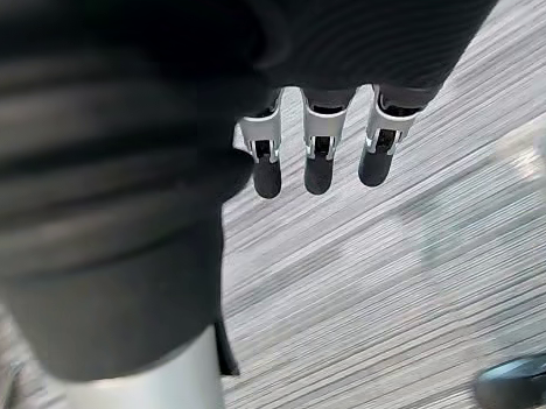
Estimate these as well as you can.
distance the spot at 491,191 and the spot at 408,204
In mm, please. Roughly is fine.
115 mm
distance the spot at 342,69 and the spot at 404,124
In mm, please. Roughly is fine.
71 mm
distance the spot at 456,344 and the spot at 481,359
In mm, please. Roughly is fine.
36 mm
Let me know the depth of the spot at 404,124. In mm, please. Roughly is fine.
131 mm
